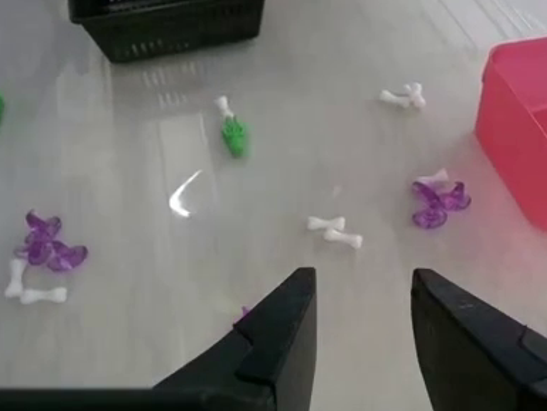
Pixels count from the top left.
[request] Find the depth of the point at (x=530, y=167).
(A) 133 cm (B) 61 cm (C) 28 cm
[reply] C
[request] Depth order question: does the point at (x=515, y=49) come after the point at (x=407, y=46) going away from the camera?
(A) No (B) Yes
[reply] A
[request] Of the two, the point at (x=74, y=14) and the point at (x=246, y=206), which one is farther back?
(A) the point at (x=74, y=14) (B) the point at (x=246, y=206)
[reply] A
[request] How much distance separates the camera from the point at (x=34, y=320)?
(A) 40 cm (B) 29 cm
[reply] B
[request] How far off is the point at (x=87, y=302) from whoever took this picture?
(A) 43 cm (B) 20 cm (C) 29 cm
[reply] C
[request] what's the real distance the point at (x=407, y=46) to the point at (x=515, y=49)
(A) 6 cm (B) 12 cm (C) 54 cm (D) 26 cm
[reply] B
